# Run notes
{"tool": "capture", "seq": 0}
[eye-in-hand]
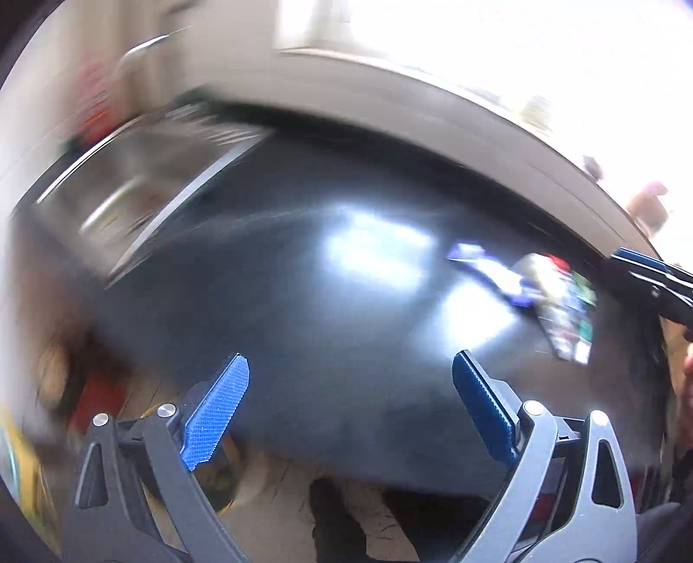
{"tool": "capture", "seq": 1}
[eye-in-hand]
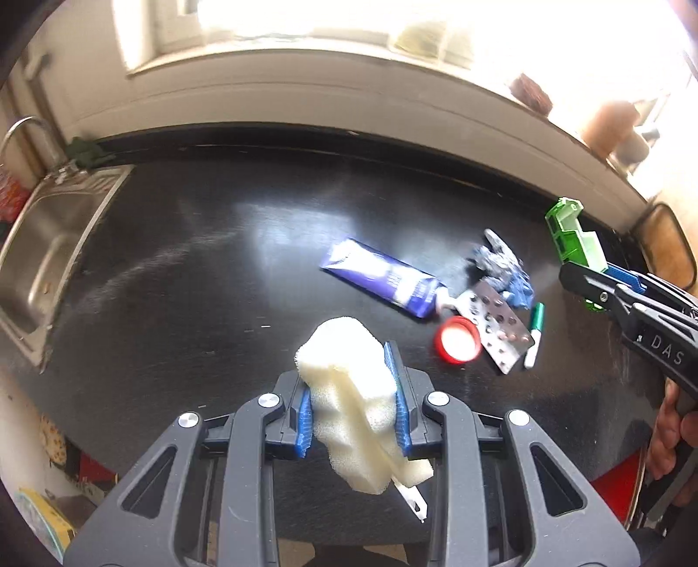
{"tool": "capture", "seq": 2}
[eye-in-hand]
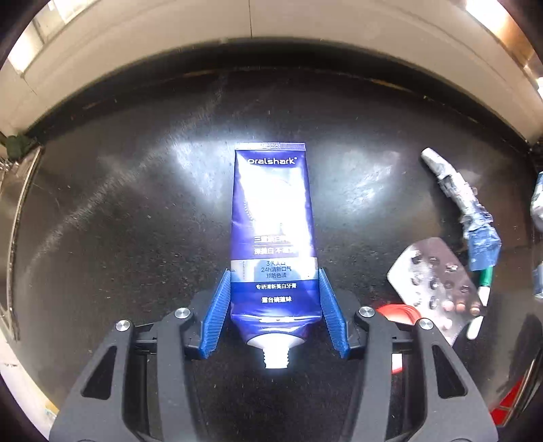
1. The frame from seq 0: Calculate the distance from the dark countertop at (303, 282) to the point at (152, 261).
About 0.202 m, straight-line.
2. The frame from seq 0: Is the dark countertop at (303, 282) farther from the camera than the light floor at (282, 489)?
Yep.
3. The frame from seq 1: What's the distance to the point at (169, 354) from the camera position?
Depth: 0.230 m.
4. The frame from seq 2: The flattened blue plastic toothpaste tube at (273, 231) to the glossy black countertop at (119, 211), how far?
That's roughly 0.150 m.
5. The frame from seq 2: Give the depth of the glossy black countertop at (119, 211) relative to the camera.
That's 0.160 m.
